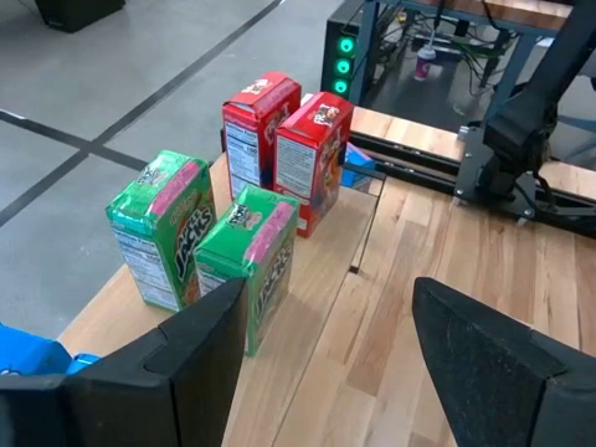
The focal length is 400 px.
What distance is the spot at (347, 45) from the camera at? [mm] Number only. -> 2034
I'm trying to figure out if the spot at (533, 358) or the spot at (534, 121) is closer to the camera. Which? -> spot at (533, 358)
closer to camera: the spot at (126, 281) or the spot at (237, 261)? -> spot at (237, 261)
Could you check if the spot at (494, 80) is closer to the camera than 1000 mm? Return a boolean. -> False
